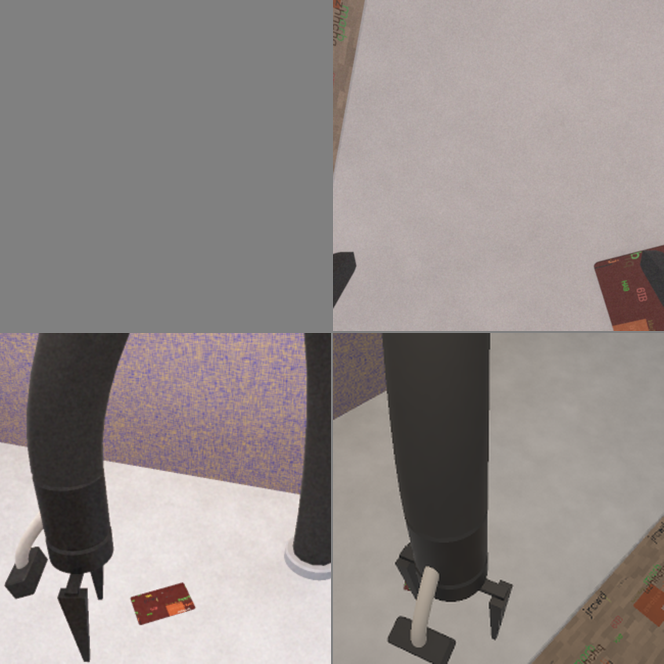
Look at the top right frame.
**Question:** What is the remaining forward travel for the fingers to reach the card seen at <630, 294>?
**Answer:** That'd be 55 mm.

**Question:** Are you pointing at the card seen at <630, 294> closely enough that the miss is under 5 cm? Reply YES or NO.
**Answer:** NO

